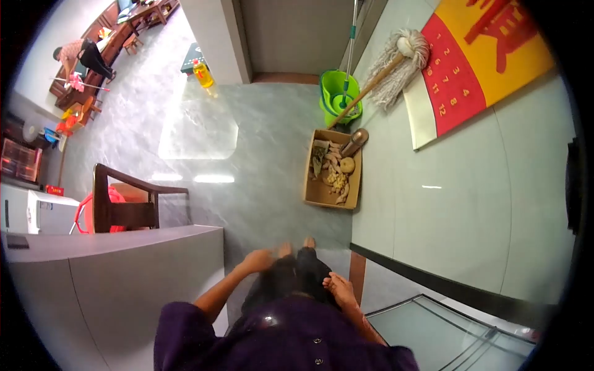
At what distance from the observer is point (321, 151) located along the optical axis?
1.336 metres

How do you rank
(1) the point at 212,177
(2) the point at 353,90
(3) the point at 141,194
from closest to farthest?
(3) the point at 141,194, (2) the point at 353,90, (1) the point at 212,177

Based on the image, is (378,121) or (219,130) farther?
(219,130)

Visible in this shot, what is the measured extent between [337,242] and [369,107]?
93.6 centimetres

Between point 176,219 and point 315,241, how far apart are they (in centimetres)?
106.0

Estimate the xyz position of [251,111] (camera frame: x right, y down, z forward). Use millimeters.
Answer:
(-309, -607, 1459)

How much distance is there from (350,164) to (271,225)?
691 millimetres

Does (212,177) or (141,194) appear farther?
(212,177)

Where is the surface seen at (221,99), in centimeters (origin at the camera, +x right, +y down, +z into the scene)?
(-58.4, -73.9, 145.8)

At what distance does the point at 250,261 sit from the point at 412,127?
75.6 centimetres

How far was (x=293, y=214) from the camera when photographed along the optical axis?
1294 mm

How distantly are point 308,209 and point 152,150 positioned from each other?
1.412 metres

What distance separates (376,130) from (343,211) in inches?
23.95

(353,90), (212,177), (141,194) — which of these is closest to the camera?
(141,194)

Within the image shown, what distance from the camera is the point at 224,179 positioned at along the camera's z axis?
1315 millimetres

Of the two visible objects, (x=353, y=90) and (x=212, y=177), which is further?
(x=212, y=177)

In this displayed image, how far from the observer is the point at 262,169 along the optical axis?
1342 millimetres

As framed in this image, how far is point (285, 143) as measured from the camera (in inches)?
54.65

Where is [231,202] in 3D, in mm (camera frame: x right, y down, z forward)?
(-414, 119, 1304)

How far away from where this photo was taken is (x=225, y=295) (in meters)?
0.405

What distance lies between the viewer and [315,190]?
1.314 meters

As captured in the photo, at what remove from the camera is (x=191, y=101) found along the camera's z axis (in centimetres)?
143.7

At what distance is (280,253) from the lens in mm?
1208
